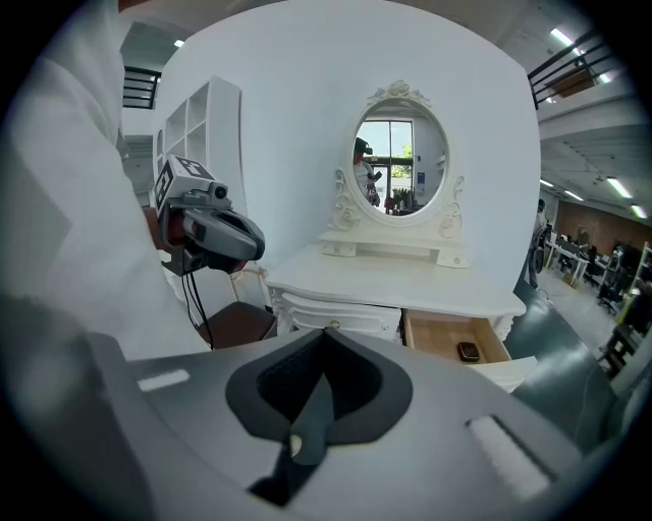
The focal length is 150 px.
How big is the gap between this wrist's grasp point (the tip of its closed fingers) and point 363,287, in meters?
0.443

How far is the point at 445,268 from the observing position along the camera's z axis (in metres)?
0.606

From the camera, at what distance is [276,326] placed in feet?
2.834

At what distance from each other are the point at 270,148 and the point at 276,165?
12.7 cm

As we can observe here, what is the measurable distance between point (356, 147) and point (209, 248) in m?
0.826

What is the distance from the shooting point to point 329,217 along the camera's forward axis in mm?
846

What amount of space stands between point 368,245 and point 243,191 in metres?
0.940

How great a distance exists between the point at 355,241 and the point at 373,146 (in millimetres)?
507

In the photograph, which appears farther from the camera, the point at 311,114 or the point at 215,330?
the point at 215,330

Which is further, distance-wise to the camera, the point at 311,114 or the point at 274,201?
the point at 274,201

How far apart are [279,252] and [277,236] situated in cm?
11.6

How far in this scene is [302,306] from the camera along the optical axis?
0.511 metres

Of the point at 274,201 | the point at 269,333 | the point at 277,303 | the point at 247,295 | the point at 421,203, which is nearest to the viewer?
the point at 277,303

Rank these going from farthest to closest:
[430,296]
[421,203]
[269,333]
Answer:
[269,333] → [421,203] → [430,296]

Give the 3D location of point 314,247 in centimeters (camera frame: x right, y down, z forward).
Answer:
(-6.4, -5.2, 88.6)

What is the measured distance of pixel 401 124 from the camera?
0.579 m

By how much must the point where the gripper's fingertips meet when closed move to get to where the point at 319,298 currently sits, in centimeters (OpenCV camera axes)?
(-1.3, 8.9, 40.0)

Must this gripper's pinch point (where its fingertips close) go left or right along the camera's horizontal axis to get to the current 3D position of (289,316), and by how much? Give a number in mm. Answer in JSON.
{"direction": "left", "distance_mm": 127}

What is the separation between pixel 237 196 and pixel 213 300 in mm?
731

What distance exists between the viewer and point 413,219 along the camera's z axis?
2.312ft

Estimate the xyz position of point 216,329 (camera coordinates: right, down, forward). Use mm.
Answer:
(-654, 437, 761)

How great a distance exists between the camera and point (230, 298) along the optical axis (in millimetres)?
976

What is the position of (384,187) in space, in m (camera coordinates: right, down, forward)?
(0.306, -0.357, 0.726)

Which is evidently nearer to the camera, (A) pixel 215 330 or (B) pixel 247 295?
(A) pixel 215 330

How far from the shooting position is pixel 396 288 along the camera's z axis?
1.663ft

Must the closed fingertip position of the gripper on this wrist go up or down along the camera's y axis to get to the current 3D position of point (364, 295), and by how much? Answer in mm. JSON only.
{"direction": "down", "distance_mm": 74}

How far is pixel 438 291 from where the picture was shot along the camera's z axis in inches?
18.31
